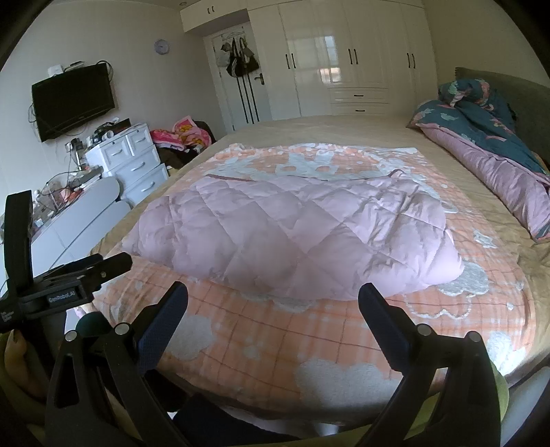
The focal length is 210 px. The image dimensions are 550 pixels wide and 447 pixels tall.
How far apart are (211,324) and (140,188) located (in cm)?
156.2

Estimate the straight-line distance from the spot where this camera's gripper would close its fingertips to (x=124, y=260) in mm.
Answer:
145

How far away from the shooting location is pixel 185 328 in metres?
0.300

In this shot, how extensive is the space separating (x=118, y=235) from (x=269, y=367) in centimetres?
67.6

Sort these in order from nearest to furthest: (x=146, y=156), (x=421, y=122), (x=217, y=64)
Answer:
1. (x=421, y=122)
2. (x=146, y=156)
3. (x=217, y=64)

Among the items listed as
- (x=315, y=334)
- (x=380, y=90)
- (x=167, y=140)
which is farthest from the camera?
(x=380, y=90)

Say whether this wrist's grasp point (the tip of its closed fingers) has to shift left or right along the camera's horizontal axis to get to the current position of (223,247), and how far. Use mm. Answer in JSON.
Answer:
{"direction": "left", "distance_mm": 72}

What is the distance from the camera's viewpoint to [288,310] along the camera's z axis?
0.300 metres

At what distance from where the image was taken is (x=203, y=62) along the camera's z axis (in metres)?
2.516

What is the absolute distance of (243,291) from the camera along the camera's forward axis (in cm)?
30.8

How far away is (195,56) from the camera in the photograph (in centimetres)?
229.5

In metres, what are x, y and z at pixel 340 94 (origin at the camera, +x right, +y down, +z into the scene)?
(0.857, -1.699, 2.233)

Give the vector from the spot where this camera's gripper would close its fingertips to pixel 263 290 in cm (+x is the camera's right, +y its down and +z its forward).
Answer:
(-1.6, 5.5, 16.1)

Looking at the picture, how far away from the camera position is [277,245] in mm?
285

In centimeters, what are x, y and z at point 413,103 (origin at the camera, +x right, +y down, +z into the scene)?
(184.3, -162.3, 197.7)

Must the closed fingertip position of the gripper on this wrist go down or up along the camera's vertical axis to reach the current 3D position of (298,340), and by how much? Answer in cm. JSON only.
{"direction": "down", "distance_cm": 11.9}

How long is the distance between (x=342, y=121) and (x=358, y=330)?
152.5 cm

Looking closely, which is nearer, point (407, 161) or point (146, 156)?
point (407, 161)

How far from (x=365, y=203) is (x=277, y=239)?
0.150 meters

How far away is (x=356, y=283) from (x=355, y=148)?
71.1 centimetres

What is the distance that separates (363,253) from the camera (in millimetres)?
247

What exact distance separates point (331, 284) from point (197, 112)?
3145 millimetres

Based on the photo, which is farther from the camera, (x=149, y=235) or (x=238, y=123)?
(x=238, y=123)

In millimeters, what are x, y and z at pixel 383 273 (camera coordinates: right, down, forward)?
(129, 56, 219)

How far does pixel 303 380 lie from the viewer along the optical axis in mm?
214

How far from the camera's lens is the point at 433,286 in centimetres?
25.6

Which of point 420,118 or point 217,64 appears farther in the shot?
point 217,64
